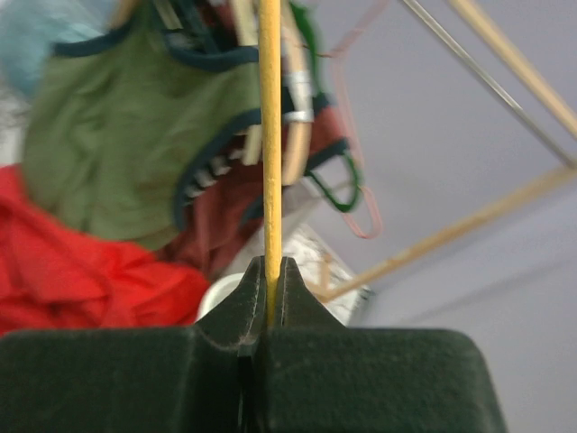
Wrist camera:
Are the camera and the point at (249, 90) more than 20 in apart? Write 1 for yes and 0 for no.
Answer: 0
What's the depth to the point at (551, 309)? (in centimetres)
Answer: About 53.3 cm.
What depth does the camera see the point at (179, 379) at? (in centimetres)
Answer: About 3.4 cm.
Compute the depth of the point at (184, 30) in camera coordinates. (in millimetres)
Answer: About 420 mm.
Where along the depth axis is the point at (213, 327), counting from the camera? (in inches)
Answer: About 3.1 in.
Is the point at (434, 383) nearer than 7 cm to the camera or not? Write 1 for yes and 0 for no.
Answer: 1
